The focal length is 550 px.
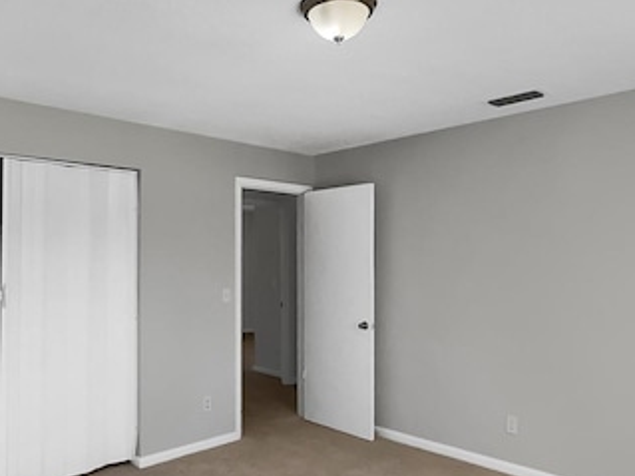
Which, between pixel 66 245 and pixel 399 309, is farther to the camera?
pixel 399 309

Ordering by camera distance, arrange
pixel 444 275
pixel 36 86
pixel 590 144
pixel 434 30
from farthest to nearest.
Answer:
pixel 444 275 > pixel 590 144 > pixel 36 86 > pixel 434 30

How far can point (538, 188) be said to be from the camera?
3.70m

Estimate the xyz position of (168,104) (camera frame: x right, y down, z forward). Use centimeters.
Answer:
(-93, -81, 335)

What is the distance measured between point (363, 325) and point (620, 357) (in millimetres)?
1788

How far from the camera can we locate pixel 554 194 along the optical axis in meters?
3.63

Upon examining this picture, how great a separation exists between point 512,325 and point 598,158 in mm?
1170

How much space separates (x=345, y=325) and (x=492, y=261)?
1313mm

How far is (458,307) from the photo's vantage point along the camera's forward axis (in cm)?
404

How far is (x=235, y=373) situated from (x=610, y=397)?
8.48ft

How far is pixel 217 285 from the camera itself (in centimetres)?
421

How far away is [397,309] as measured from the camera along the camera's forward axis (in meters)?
4.41

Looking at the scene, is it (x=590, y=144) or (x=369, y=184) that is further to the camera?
(x=369, y=184)

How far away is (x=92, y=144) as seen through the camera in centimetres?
351

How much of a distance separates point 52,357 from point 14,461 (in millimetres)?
648

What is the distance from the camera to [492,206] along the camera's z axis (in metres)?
3.91

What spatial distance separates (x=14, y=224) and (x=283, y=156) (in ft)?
7.56

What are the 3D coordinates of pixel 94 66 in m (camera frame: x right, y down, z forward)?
(-1.11, -0.84, 2.68)

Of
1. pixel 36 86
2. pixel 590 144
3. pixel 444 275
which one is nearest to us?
pixel 36 86

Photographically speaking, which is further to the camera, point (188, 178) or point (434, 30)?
point (188, 178)

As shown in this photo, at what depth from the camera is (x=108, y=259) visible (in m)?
3.63

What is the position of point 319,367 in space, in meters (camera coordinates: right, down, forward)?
(0.00, 1.15, 4.78)

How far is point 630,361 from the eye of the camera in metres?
3.29
